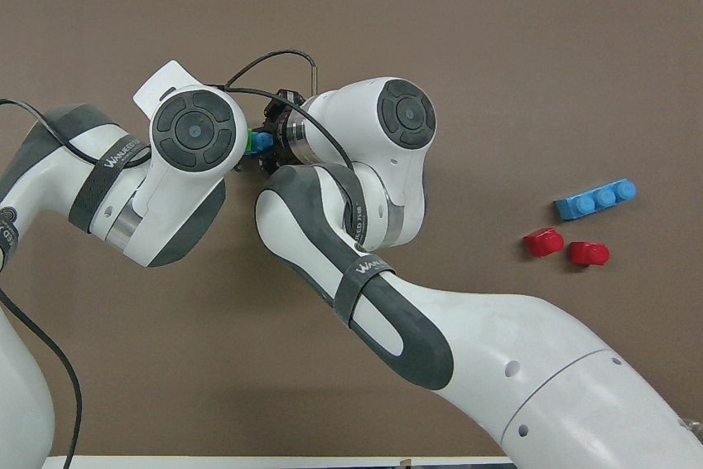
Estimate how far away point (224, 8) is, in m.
0.888
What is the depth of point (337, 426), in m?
0.816
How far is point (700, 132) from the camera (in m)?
0.863
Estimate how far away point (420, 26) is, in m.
0.885
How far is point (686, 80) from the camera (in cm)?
87.6
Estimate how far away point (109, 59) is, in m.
0.884
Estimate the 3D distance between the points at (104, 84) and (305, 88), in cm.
31.0
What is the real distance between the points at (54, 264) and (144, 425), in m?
0.268
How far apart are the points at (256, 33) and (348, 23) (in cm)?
14.4
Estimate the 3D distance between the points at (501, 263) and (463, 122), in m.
0.219
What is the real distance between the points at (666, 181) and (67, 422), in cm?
95.1
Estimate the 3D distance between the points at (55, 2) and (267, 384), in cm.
66.5
